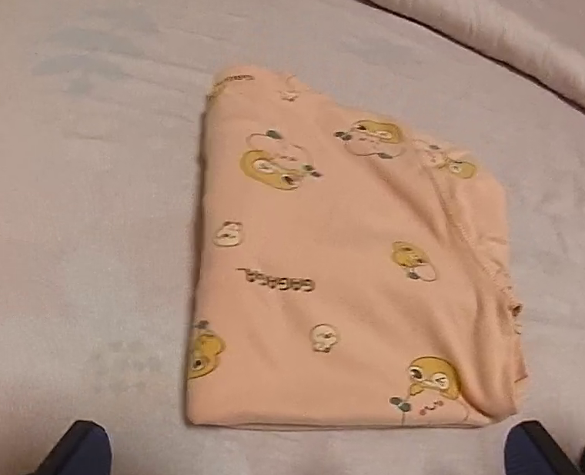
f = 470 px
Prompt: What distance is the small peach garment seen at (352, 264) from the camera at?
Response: 8.8 inches

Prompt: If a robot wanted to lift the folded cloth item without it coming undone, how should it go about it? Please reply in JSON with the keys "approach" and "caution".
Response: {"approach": "Pinch all the layers together along the straight folded edge, or slide a support underneath, then lift slowly", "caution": "Grabbing only the top layer could make it unfold"}

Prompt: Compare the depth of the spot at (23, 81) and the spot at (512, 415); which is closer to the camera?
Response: the spot at (512, 415)

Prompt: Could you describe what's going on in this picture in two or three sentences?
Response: A folded peach-coloured piece of fabric printed with little cartoon animals lies on a pale, bed-like cloth surface. Two dark gripper tips poke in at the bottom left and bottom right corners. Nothing is being held at the moment.

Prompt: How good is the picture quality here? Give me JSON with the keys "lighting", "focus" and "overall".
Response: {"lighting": "dim and soft, with a warm tint", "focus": "somewhat soft, with fine detail smeared", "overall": "low to moderate quality, but the main item is easy to make out"}

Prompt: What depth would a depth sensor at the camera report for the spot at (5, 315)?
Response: 7.2 inches

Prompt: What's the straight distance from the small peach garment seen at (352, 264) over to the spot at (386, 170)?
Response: 3.2 inches

